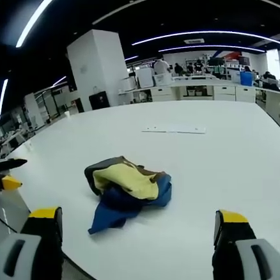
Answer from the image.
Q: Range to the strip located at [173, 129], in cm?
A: 58.9
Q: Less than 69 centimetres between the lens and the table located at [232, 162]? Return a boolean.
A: True
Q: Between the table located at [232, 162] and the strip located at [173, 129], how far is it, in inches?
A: 12.3
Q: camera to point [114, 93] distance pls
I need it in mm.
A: 2833
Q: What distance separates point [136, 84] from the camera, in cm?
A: 265.7
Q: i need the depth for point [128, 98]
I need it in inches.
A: 120.9
